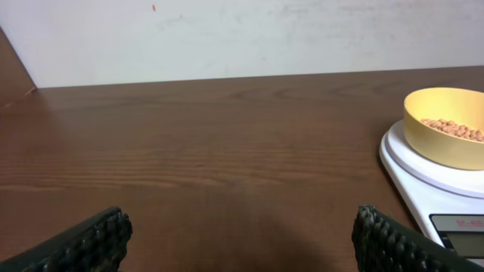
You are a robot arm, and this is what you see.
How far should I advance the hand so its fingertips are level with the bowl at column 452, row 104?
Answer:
8.9 in
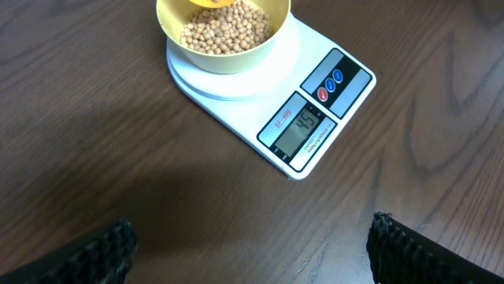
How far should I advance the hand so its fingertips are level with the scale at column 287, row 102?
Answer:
7.1 in
